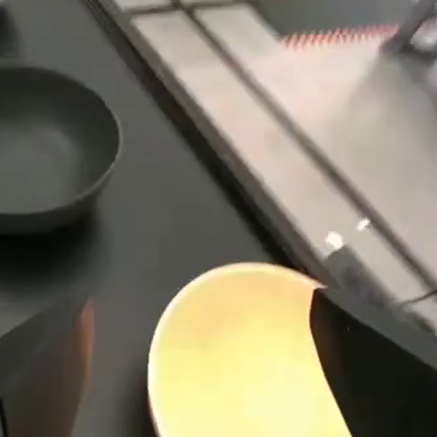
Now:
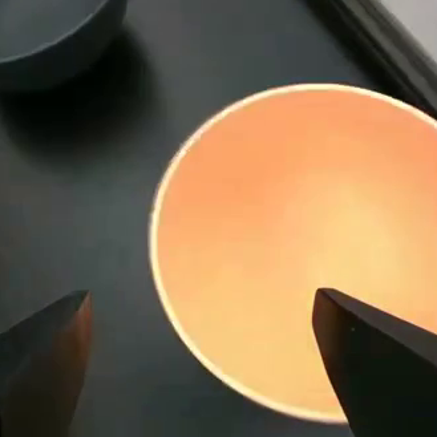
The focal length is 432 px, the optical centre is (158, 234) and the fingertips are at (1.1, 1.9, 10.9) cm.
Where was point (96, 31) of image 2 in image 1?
[76, 208]
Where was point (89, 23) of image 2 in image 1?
[77, 202]
